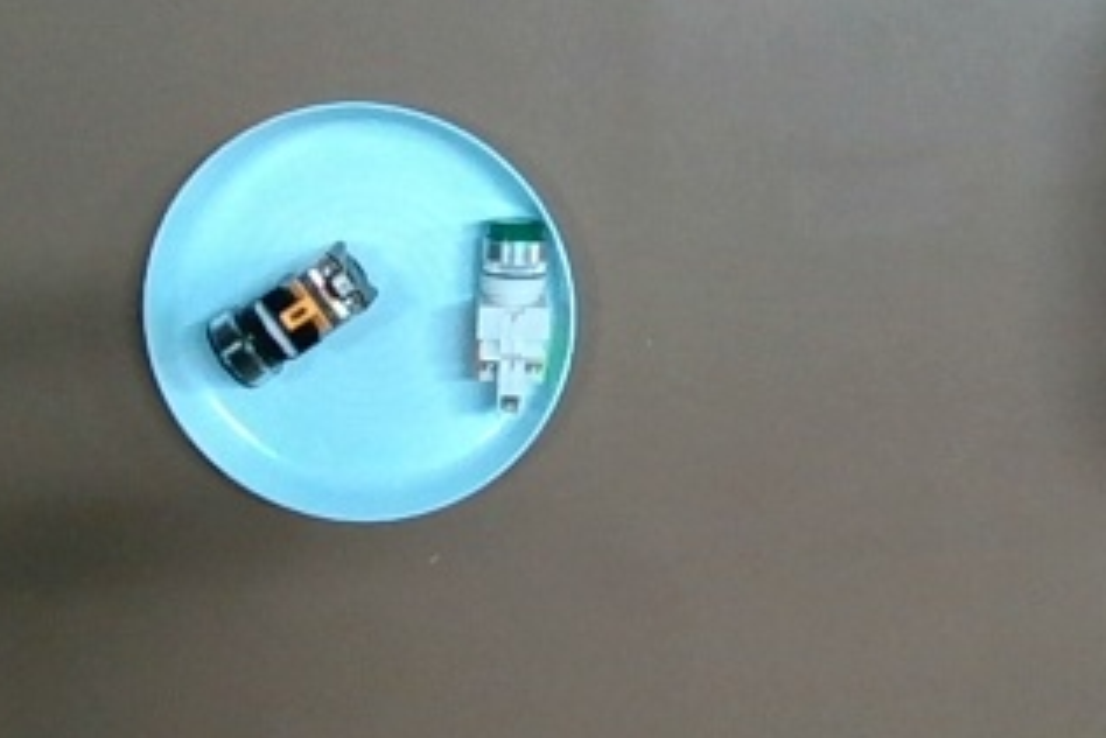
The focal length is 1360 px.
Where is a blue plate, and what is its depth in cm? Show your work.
Location: (379, 428)
Endpoints: (145, 311), (575, 311)
Size in pixels = 575 − 145 = 430 px
Physical size ≈ 18.6 cm
Depth = focal length × physical size ÷ size in pixels = 1360 × 18.6 ÷ 430 = 58.8 cm
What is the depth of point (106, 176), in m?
0.586
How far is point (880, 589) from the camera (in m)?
0.636
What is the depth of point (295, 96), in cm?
58.2
